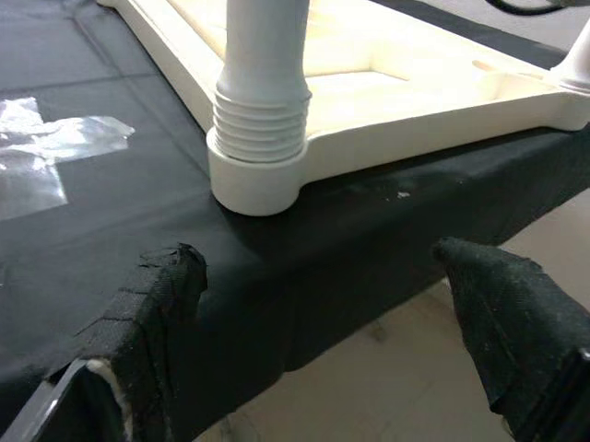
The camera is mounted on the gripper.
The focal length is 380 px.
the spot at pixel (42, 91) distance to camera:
30cm.
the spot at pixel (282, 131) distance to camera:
19cm.
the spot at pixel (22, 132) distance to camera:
25cm.
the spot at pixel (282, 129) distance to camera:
19cm.
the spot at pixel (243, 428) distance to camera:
75cm.
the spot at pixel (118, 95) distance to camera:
31cm.
